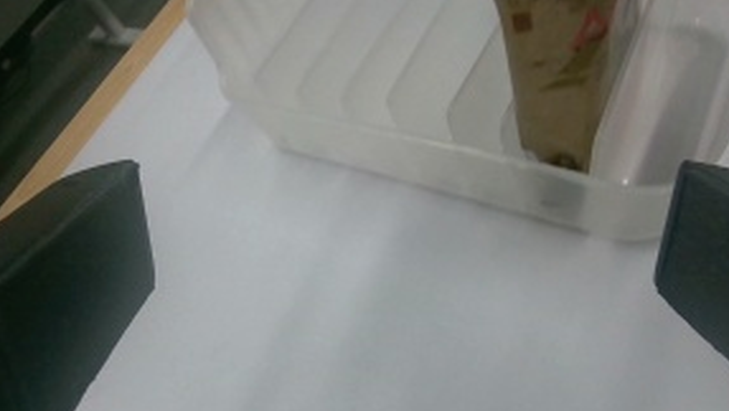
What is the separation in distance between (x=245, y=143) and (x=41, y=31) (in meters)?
2.031

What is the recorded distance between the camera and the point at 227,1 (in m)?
0.277

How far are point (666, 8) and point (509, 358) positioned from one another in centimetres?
20.6

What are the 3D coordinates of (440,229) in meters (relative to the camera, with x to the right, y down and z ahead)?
(0.035, 0.011, 0.256)

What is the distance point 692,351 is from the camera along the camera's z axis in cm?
19.7

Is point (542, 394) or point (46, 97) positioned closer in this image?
point (542, 394)

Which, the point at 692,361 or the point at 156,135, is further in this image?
the point at 156,135

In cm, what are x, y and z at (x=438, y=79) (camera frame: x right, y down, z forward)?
(4.1, -7.0, 30.5)

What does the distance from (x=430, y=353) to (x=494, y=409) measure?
3.3 cm

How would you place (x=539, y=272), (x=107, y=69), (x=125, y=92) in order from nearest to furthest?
(x=539, y=272), (x=125, y=92), (x=107, y=69)

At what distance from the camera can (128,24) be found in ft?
5.785

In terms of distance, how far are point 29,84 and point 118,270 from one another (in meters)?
2.063

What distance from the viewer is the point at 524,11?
14.2cm

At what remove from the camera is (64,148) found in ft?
1.363

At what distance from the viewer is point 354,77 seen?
0.319 m

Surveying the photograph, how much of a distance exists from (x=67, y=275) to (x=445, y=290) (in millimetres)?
185

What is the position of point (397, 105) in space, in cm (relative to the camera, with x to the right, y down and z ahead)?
(1.8, -5.5, 30.1)

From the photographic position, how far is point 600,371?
0.666ft

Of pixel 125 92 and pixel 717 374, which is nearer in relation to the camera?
pixel 717 374

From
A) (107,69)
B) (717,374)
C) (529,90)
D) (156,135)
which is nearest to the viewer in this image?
(529,90)

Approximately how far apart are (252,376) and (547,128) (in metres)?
0.165

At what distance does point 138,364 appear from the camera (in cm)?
27.3

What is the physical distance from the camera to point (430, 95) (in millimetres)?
301
